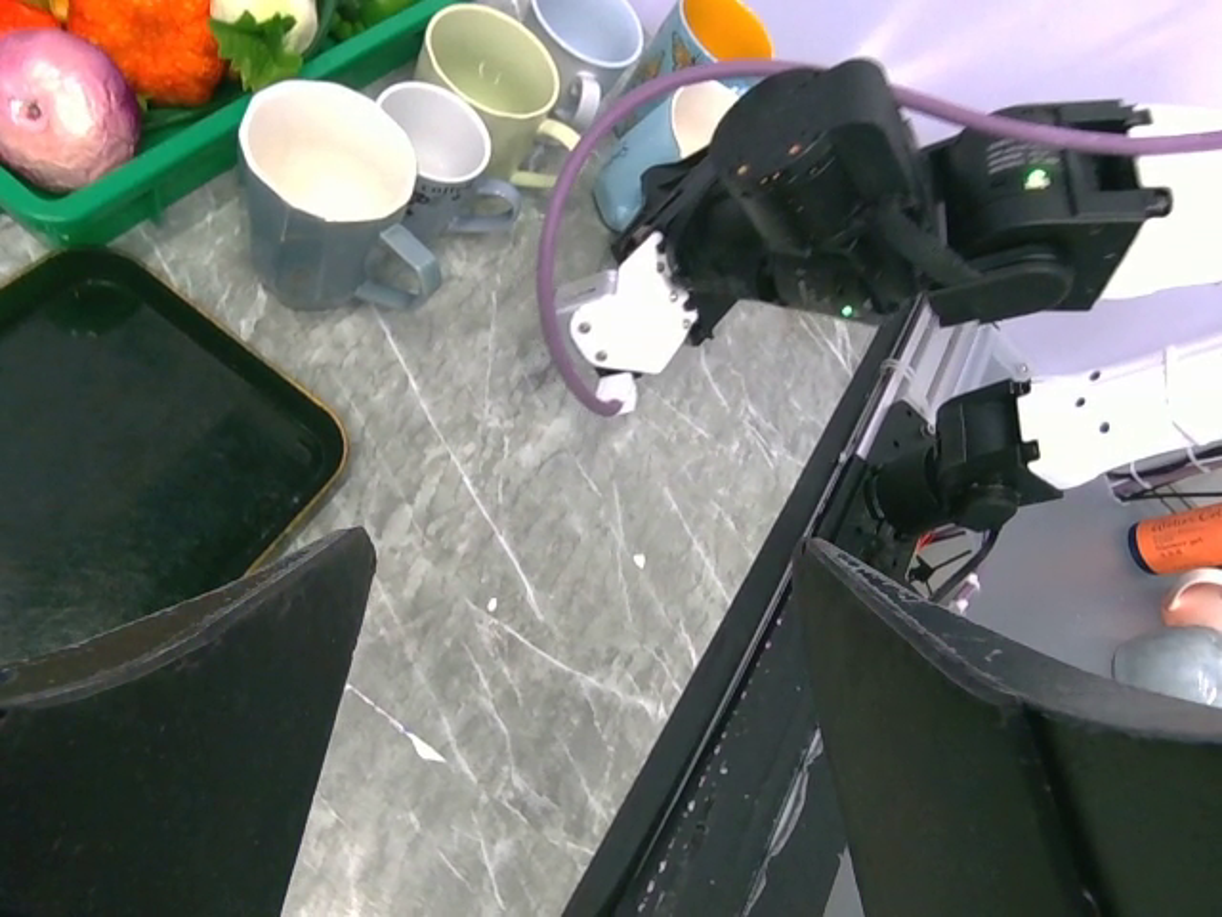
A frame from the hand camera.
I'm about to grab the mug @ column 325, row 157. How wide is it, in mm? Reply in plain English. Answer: The width of the mug @ column 325, row 157 is 82 mm.
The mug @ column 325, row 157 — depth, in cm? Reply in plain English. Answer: The mug @ column 325, row 157 is at a depth of 38.8 cm.
